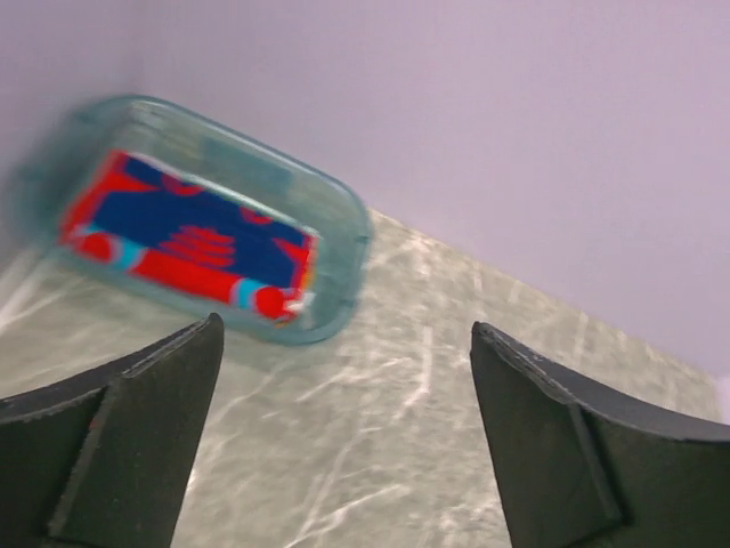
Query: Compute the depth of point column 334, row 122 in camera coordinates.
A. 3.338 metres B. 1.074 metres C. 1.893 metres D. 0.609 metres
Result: D. 0.609 metres
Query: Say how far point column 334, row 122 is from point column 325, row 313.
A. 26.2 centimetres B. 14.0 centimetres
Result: A. 26.2 centimetres
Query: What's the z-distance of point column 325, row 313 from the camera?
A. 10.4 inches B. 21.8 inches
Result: B. 21.8 inches
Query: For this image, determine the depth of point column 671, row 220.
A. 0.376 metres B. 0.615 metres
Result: B. 0.615 metres
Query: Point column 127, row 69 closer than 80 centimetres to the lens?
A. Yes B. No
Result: A. Yes
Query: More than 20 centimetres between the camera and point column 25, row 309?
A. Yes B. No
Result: A. Yes
